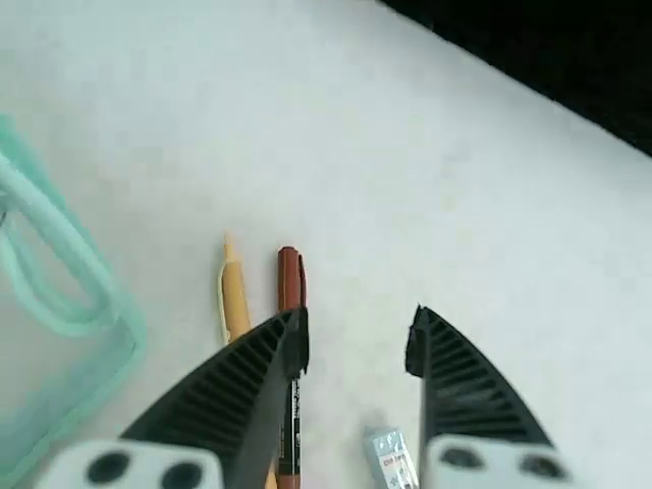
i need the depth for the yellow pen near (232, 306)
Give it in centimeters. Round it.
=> 24 centimeters
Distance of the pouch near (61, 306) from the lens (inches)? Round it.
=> 9 inches
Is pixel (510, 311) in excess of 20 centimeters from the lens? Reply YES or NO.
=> YES
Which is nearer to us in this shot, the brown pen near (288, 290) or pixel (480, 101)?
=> the brown pen near (288, 290)
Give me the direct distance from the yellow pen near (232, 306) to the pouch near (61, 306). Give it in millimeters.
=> 85 millimeters
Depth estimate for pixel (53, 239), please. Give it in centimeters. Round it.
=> 24 centimeters
